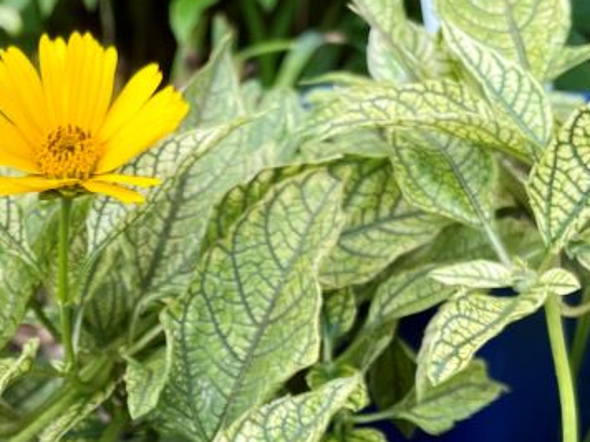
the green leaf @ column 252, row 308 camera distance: 405 millimetres.
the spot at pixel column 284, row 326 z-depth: 402 millimetres.
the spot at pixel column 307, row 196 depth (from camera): 401 millimetres.
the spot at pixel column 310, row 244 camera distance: 401 millimetres.
